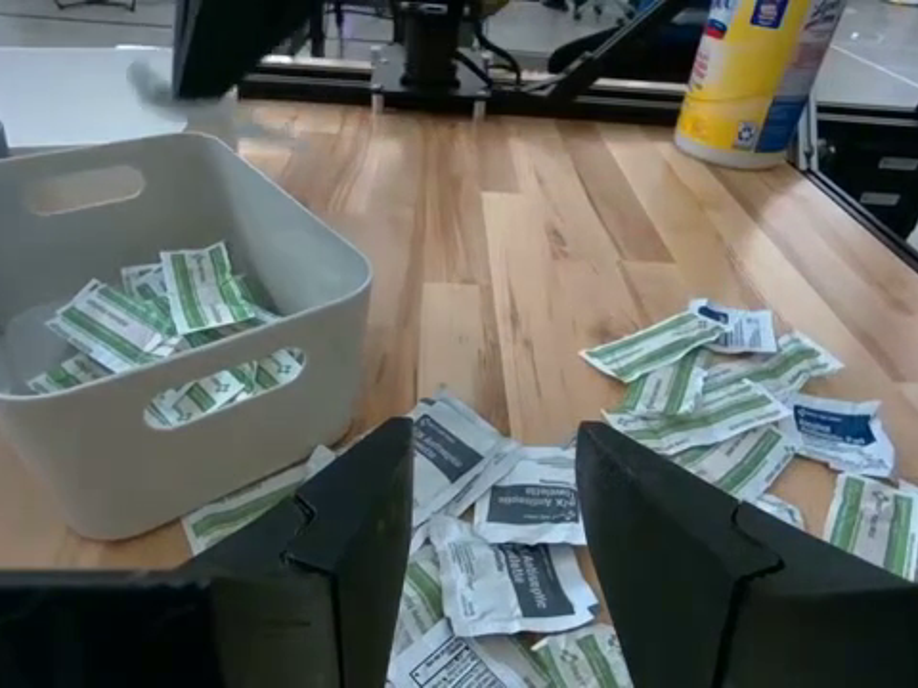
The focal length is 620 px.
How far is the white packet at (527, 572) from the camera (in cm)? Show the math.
Actual size ≈ 5.2 cm
Endpoints: (443, 576), (580, 570)
Apparent size = √((580 − 443)² + (576 − 570)²) = 137 px
Distance from the camera = focal length × actual size ÷ apparent size = 620 × 5.2 ÷ 137 = 23.5 cm
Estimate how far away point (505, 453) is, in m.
0.278
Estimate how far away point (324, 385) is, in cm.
24.7
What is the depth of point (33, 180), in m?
0.305
